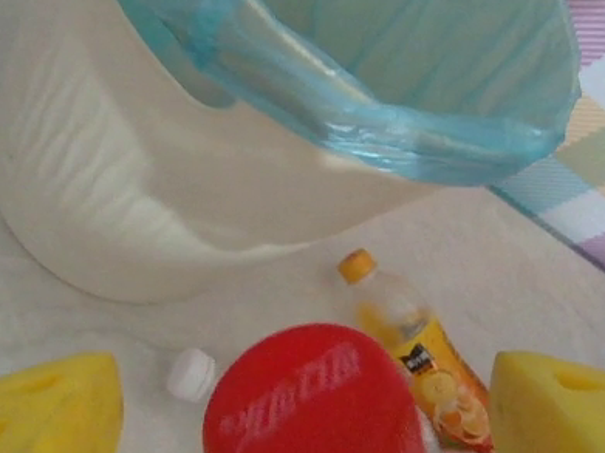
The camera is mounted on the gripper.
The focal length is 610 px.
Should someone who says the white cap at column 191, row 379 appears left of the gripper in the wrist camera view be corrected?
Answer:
no
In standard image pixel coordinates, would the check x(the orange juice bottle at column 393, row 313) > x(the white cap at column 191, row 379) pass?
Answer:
yes
